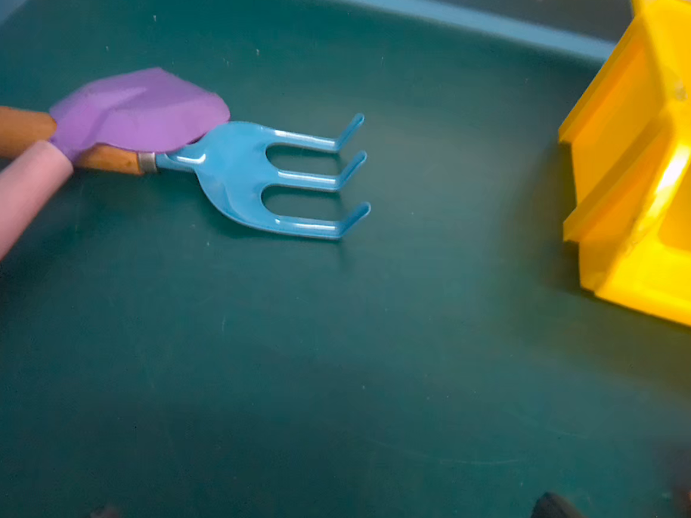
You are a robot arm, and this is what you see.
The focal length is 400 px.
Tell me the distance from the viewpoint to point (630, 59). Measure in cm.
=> 24 cm
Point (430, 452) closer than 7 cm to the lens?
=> no
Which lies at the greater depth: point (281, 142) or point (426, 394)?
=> point (281, 142)
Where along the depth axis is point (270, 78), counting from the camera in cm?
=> 28 cm
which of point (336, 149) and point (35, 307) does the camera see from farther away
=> point (336, 149)
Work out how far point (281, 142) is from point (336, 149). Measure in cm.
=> 3 cm
